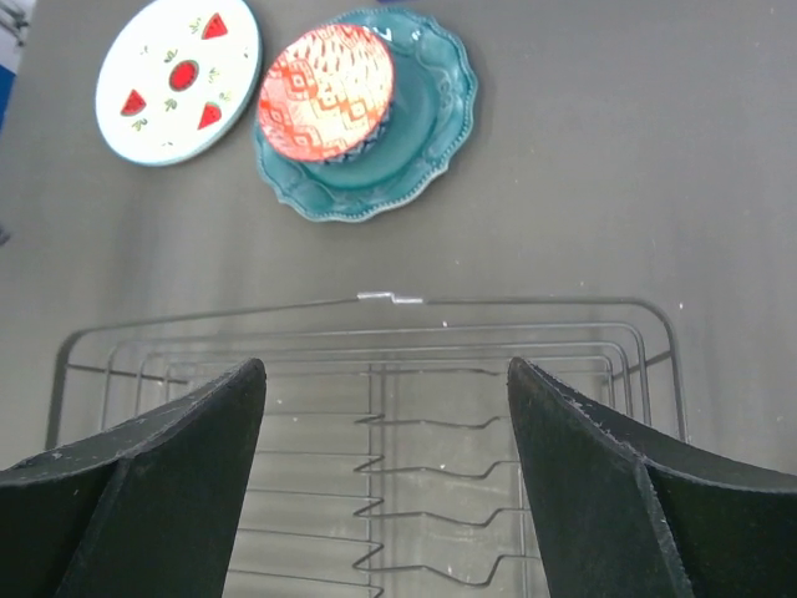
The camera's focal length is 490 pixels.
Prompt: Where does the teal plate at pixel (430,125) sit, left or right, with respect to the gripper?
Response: Right

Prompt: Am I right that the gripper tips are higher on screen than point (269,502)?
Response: Yes

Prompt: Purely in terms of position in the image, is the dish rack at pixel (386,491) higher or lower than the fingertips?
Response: Lower

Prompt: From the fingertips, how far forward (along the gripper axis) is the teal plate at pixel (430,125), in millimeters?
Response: 302 millimeters

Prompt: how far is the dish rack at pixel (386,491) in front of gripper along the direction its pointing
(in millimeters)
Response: 49 millimeters

